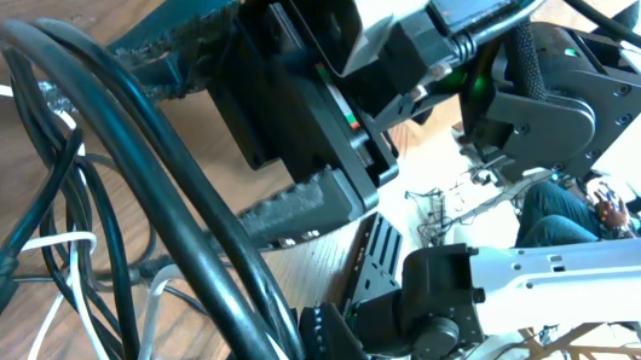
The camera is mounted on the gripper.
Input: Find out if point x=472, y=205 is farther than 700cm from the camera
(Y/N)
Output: N
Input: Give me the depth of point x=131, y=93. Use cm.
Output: Approx. 8.2cm
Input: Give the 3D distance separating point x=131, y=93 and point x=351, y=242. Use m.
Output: Approx. 0.487m
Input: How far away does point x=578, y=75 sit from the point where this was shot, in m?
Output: Approx. 0.186m
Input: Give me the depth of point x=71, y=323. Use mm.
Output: Approx. 273mm
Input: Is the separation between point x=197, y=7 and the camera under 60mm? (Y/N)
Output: N
